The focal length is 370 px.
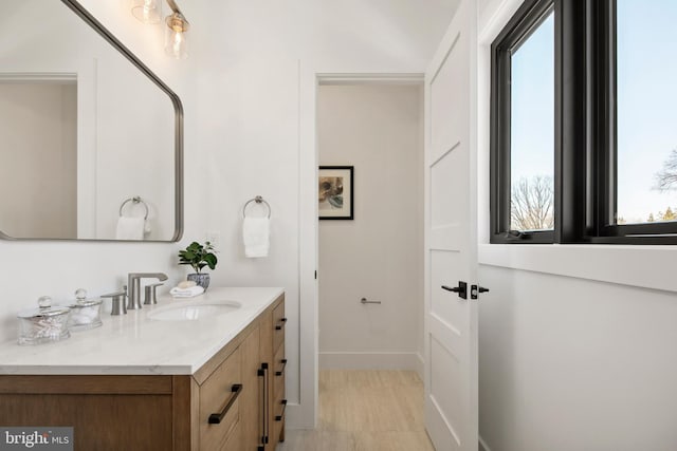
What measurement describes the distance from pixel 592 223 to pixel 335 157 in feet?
7.26

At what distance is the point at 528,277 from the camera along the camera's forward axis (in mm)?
1355

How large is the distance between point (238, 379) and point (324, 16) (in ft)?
6.67

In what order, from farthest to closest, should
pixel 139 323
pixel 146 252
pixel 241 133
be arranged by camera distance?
pixel 241 133 → pixel 146 252 → pixel 139 323

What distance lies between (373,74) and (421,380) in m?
2.24

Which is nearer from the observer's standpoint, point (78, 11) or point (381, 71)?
point (78, 11)

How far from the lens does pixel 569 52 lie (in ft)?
4.11

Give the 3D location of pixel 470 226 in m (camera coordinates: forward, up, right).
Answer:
(1.41, 0.00, 0.51)

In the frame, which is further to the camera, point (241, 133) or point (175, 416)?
point (241, 133)

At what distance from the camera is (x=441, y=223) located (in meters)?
1.82

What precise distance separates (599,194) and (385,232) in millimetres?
2004

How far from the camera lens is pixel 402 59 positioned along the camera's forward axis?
218 centimetres

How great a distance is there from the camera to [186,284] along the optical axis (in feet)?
5.68

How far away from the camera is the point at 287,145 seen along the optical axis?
217cm

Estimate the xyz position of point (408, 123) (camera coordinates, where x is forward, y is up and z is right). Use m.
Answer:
(3.13, 0.87, 0.60)

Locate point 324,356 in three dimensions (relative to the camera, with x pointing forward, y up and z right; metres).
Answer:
(3.14, -1.12, -0.12)

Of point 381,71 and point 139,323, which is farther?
point 381,71

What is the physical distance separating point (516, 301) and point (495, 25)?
128 centimetres

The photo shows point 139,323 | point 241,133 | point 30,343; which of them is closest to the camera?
point 30,343

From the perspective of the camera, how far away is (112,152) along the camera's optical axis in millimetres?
1404

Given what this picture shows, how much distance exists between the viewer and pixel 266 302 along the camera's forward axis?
1.55m

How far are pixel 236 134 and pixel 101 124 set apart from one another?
0.89 m

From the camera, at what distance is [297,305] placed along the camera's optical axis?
2.18 meters
